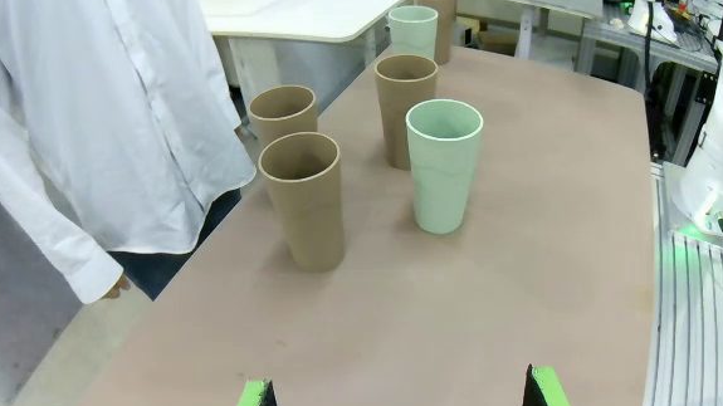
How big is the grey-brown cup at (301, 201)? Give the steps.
True size ≈ 16.9 cm
Edges: (298, 133), (305, 270)
Size in the image = √((305 - 298)² + (270 - 133)²) = 137 px
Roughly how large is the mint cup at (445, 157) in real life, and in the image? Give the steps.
True size ≈ 17.3 cm
Edges: (445, 99), (445, 233)
Size in the image = 233 - 99 = 134 px
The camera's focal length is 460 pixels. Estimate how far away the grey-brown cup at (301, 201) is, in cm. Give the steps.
Depth = focal length × true size / size in the image = 460 × 16.9 / 137 = 56.7 cm
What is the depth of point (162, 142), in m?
0.681
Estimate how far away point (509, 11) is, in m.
3.191
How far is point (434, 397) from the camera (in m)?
0.452
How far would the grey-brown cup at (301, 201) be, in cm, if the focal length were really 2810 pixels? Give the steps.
Depth = focal length × true size / size in the image = 2810 × 16.9 / 137 = 346.6 cm
